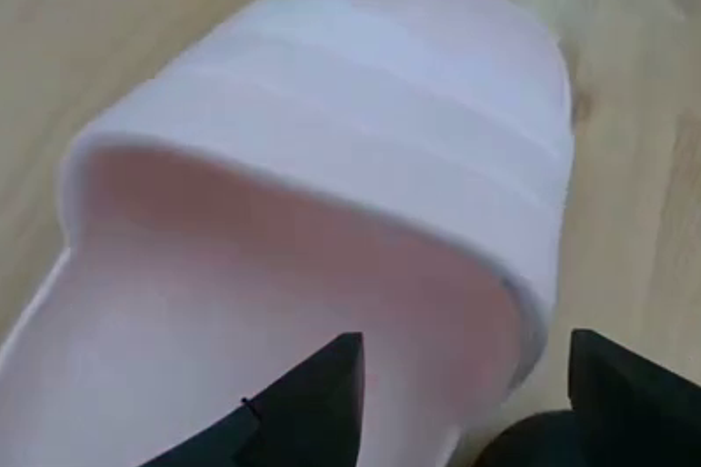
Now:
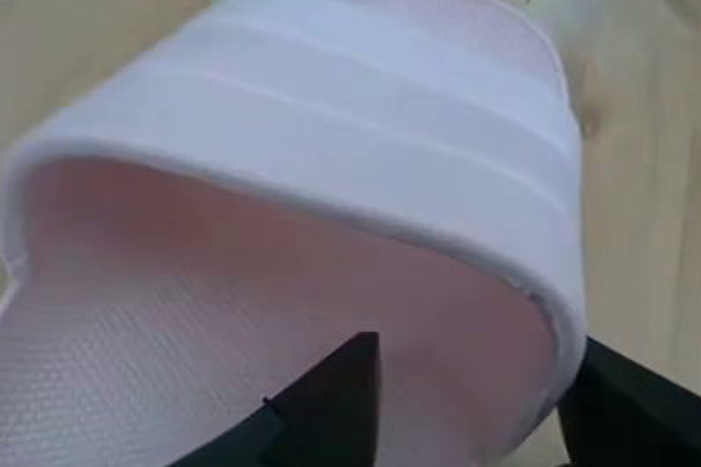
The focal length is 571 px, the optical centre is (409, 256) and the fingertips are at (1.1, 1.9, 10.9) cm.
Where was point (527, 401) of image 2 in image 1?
[501, 373]
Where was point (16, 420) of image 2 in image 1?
[59, 376]
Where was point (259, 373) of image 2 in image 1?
[268, 342]
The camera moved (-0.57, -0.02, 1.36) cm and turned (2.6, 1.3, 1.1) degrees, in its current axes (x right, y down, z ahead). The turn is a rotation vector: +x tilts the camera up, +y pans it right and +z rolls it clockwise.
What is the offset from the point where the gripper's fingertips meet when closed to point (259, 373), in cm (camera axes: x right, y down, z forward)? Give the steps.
Match in image 1: (268, 342)
Lens distortion: small
Corrected for the turn = (268, 342) rotated by (-2.6, -1.3, -1.1) degrees = (255, 372)
Shift in x = 255 - 259 = -4 px, too small to triangulate
Depth by eye ≈ 11.0 cm
Right of the camera = (x - centre x) * depth / focal length = (259 - 409) * 11.0 / 571 = -2.9 cm
Down from the camera = (y - centre y) * depth / focal length = (373 - 256) * 11.0 / 571 = 2.3 cm
From the fingertips = (right, down, depth) - fingertips = (-2.9, 2.3, 11.0) - (1.1, 1.9, 10.9) = (-4.0, 0.4, 0.1) cm
Would the fingertips close on that exact spot? maybe
